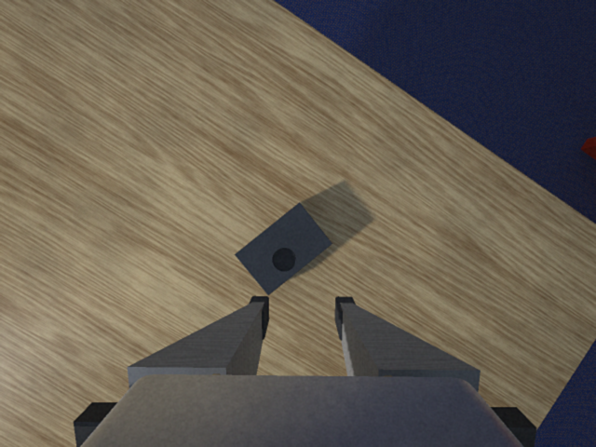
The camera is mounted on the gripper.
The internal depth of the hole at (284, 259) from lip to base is 9 mm.
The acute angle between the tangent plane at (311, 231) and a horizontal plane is 0°.
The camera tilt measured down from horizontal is 87°.
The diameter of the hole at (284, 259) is 21 mm.
